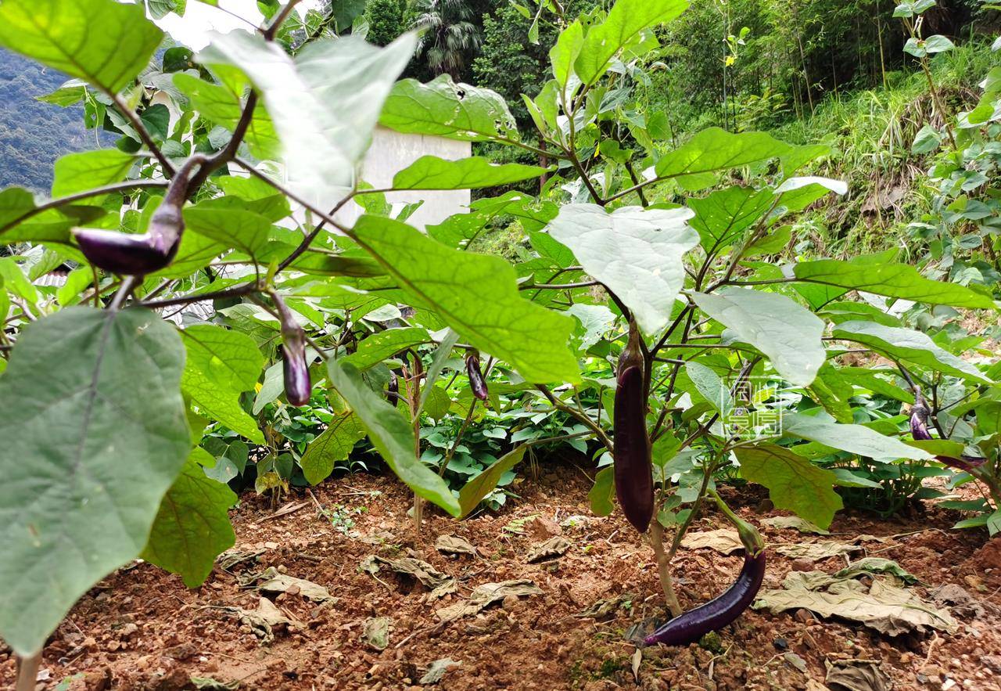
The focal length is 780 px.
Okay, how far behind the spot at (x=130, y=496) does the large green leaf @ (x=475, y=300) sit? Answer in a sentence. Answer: I'd say 11.0 cm.
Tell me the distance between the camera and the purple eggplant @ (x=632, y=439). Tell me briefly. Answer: 84.0 cm, roughly.
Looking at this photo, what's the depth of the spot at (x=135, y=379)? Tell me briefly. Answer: Somewhere near 47.7 cm.
